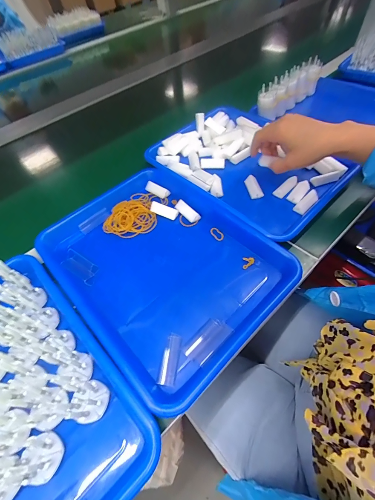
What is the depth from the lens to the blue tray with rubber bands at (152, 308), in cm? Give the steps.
Edge pixels: (48, 227), (184, 412)
Real size across the view ≈ 34.5 cm
Size in the image = √((184 − 48)² + (412 − 227)²) = 230 px
Focal length ≈ 240 px
Depth = focal length × real size ÷ size in the image = 240 × 34.5 ÷ 230 = 36.0 cm
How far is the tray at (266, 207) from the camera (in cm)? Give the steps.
Edge pixels: (155, 144), (299, 232)
Real size across the view ≈ 31.5 cm
Size in the image = √((299 − 155)² + (232 − 144)²) = 169 px
Depth = focal length × real size ÷ size in the image = 240 × 31.5 ÷ 169 = 44.7 cm
